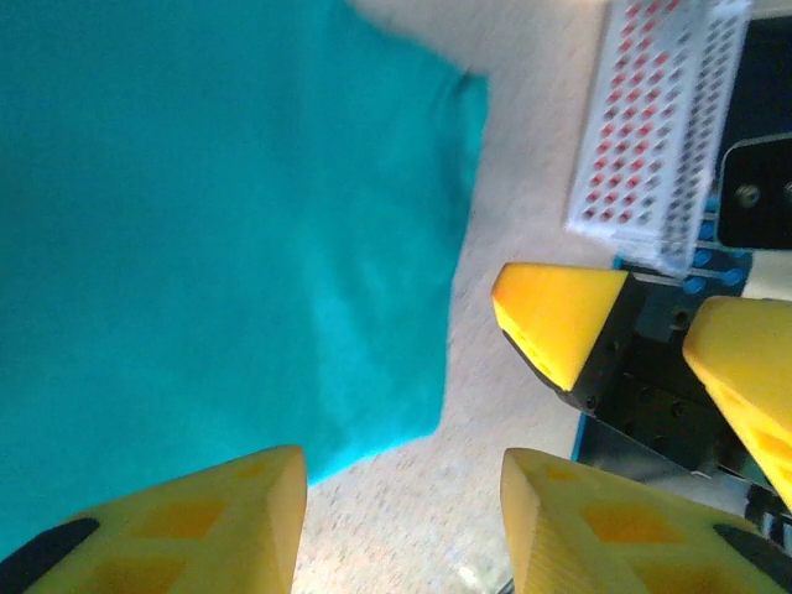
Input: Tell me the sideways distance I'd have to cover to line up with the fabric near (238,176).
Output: 5.5cm left
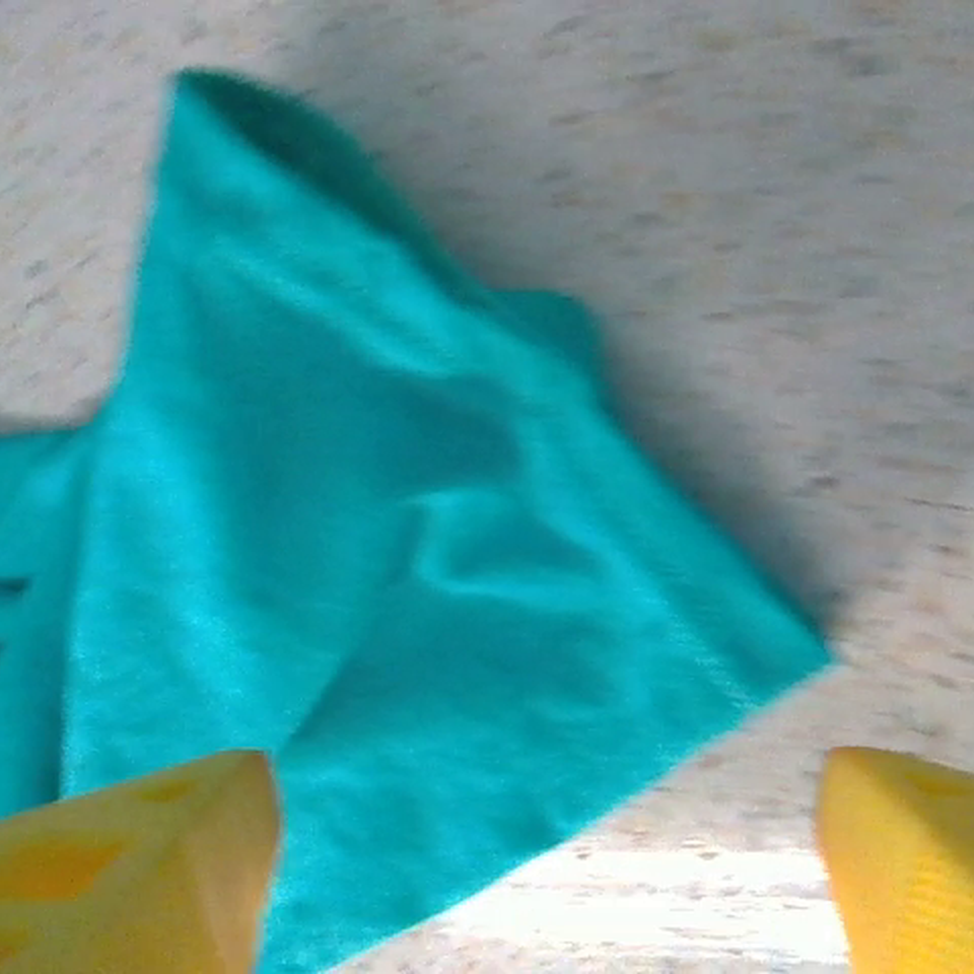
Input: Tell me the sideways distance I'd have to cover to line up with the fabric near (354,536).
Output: 3.8cm left
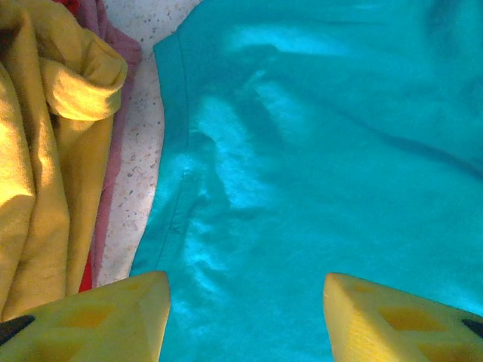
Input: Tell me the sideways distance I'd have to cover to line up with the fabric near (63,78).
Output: 8.0cm left
